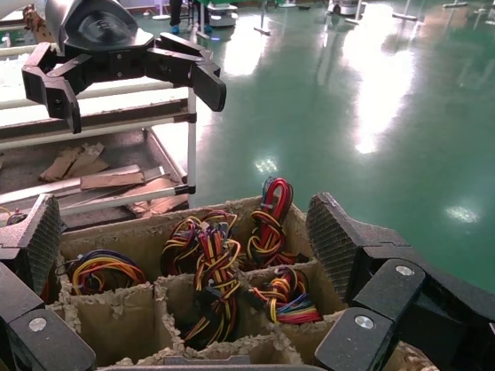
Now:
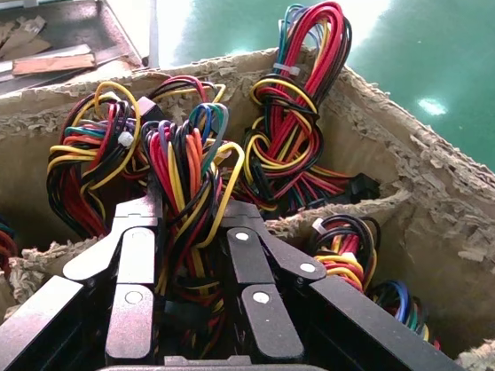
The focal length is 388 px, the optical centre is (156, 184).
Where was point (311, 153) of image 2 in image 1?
[280, 245]
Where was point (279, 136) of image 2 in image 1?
[264, 237]
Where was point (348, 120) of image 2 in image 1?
[294, 229]
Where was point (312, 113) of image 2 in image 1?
[278, 226]
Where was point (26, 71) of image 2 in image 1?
[91, 186]
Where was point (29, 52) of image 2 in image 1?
[92, 171]
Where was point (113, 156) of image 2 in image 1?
[191, 245]
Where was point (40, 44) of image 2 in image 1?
[100, 165]
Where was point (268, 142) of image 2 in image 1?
[259, 239]
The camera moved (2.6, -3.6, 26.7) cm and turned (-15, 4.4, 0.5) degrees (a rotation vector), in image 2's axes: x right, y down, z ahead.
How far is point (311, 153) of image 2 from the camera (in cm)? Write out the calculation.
Same point in image 1: (280, 245)
Lens distortion: small
Without the rotation = (280, 245) rotated by (15, -4.4, -0.5) degrees = (247, 142)
Disparity in x = 247 - 311 = -64 px
Pixels from centre = 247 - 156 = 91 px
Depth = (focal length * move right - pixels from centre * move ahead) / disparity = (388 * 2.6 - 91 * 26.7) / (-64) = (1008.8 - 2429.7) / (-64) = -1420.9 / (-64) = 22.2 cm
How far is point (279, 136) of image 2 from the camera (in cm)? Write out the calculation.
Same point in image 1: (264, 237)
Lens distortion: small
Without the rotation = (264, 237) rotated by (15, -4.4, -0.5) degrees = (232, 134)
Disparity in x = 232 - 279 = -47 px
Pixels from centre = 232 - 156 = 76 px
Depth = (focal length * move right - pixels from centre * move ahead) / disparity = (388 * 2.6 - 76 * 26.7) / (-47) = (1008.8 - 2029.2) / (-47) = -1020.4 / (-47) = 21.7 cm
